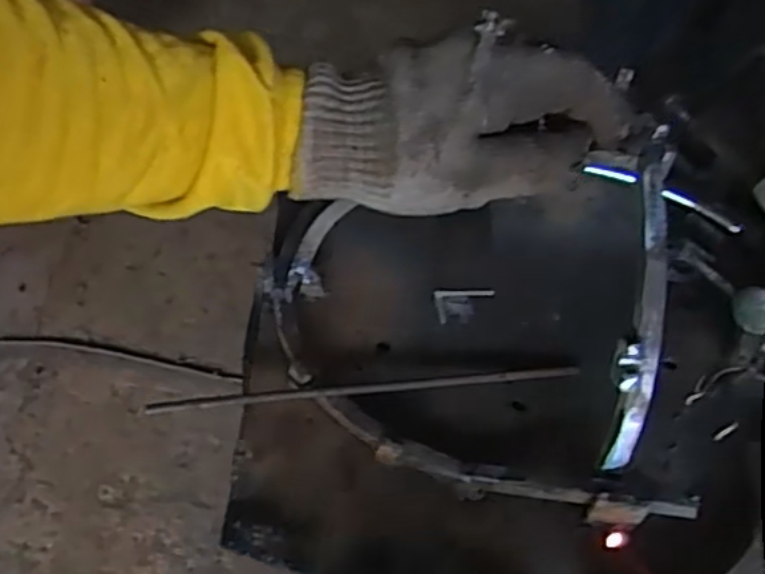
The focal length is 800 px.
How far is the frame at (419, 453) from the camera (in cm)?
38.0
